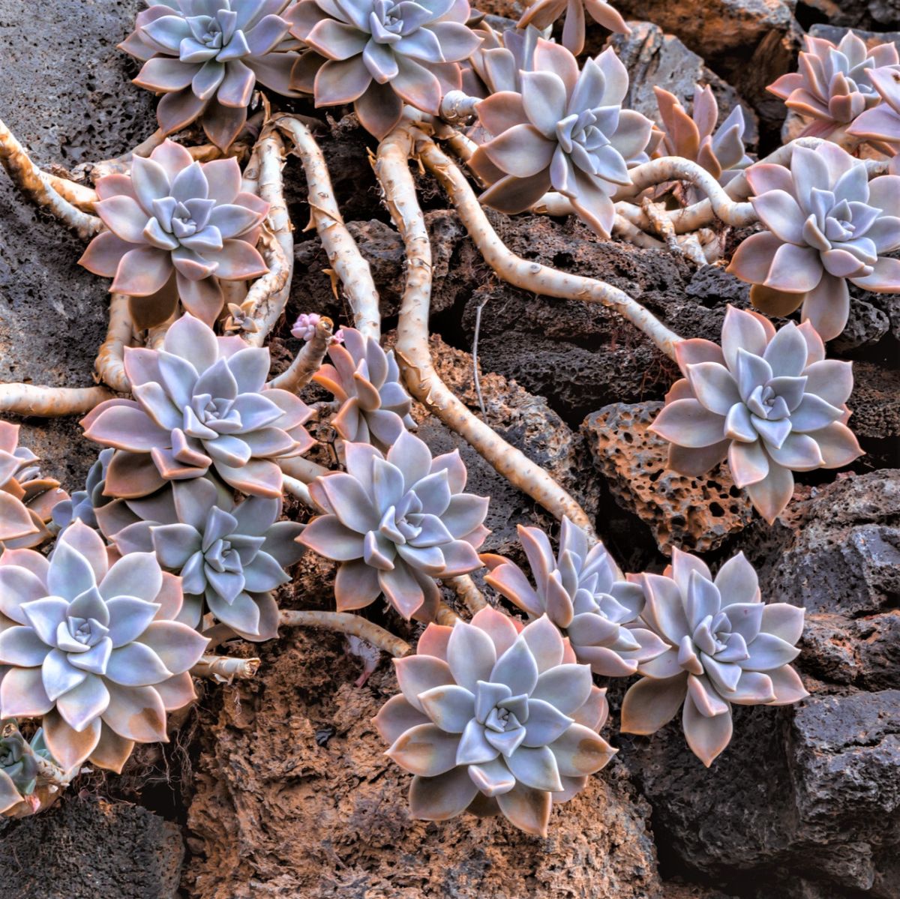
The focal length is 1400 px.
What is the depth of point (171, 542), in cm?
57.1
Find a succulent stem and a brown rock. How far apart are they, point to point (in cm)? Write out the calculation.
Succulent stem: pixel (334, 230), depth ~ 69.7 cm
Brown rock: pixel (662, 485), depth ~ 67.1 cm
Difference in the image plane ~ 20.4 cm
Depth difference = 69.7 - 67.1 = 2.6 cm
Straight-line distance = sqrt(difference in the image plane**2 + depth difference**2) = sqrt(20.4**2 + 2.6**2) = 20.6 cm
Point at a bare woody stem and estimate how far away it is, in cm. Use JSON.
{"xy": [418, 337], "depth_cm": 68.6}
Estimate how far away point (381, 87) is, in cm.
69.7
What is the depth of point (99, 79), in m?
0.764
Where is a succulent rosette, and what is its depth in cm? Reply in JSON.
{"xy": [494, 720], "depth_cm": 53.6}
